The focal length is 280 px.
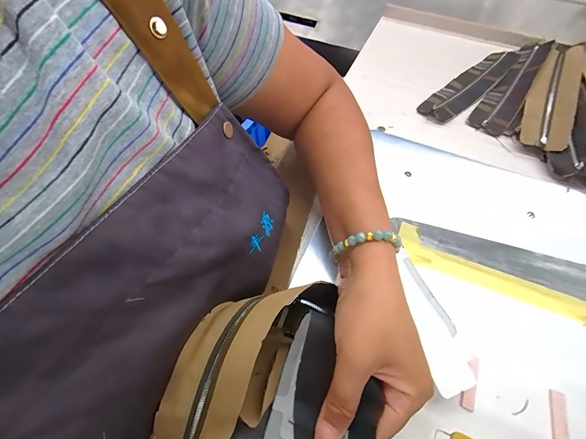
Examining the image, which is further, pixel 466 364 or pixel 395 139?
pixel 395 139

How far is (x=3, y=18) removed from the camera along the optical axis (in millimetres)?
117

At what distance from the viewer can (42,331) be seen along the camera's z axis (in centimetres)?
13.2

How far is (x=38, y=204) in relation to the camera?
0.12 m

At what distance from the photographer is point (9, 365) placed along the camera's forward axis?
0.12 meters

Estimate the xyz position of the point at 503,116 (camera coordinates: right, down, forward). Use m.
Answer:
(0.320, -0.156, 0.428)

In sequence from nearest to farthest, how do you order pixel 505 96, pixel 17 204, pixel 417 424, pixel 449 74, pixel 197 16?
pixel 17 204
pixel 197 16
pixel 417 424
pixel 505 96
pixel 449 74

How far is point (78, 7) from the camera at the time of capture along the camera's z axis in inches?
5.64

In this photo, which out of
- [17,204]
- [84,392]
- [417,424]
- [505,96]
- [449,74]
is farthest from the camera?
[449,74]

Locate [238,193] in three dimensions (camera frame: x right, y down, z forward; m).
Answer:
(-0.042, -0.020, 0.218)

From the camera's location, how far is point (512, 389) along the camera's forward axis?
23.6 cm

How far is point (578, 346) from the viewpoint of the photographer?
0.831ft

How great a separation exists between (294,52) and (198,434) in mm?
319

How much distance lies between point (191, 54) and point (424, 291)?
276 millimetres

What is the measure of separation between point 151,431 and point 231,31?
0.30 metres

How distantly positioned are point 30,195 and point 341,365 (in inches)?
7.34

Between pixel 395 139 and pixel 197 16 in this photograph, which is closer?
pixel 197 16

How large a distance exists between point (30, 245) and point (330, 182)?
213 mm

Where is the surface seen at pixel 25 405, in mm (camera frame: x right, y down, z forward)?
(-121, 84, 129)

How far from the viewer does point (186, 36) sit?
18.6 centimetres

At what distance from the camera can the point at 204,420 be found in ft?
0.66

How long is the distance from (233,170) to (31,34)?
12.3cm

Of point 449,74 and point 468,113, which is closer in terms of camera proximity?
point 468,113
